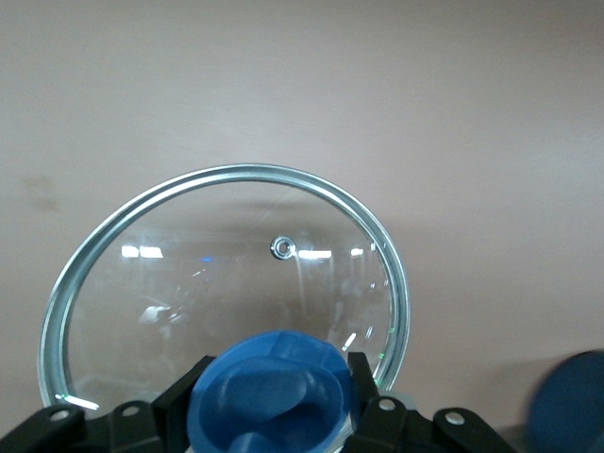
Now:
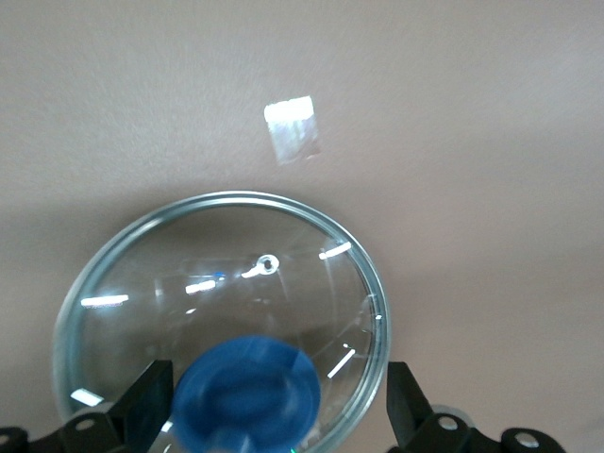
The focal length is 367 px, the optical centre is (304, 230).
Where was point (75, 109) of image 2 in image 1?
out of view
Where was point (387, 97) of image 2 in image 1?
[102, 182]
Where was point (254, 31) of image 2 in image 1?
[19, 134]
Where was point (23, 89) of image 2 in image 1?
out of view
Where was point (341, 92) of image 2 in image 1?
[71, 174]
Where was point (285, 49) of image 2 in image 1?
[37, 146]
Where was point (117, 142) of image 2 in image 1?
out of view
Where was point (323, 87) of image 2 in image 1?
[59, 170]
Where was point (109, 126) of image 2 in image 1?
out of view
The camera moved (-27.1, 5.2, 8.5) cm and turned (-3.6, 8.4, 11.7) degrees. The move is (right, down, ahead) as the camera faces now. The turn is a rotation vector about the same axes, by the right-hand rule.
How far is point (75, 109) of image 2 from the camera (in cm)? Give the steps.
In image 1: out of view, so can't triangulate
Depth ≈ 16.3 cm
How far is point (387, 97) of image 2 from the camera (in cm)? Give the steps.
In image 1: (102, 182)
Lens distortion: small
With the camera's turn undone = (102, 182) rotated by (3.6, -8.4, -11.7) degrees = (15, 205)
Shift in x = 15 - 387 = -372 px
Pixels from centre = 15 - 304 = -289 px
Depth = (focal length × move right - pixels from centre × move ahead) / shift = (367 × (-27.1) - (-289) × 8.5) / (-372) = (-9945.7 - (-2456.5)) / (-372) = -7489.2 / (-372) = 20.1 cm
